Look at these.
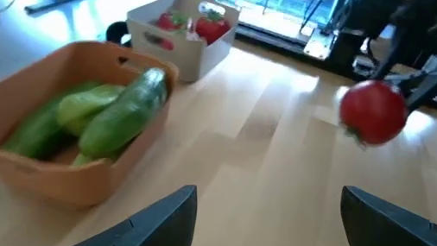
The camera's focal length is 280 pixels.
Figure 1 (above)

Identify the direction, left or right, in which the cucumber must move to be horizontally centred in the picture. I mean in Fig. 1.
Right.
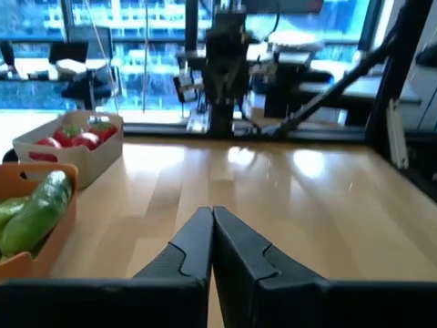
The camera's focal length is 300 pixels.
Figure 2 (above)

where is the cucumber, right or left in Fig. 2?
Left.
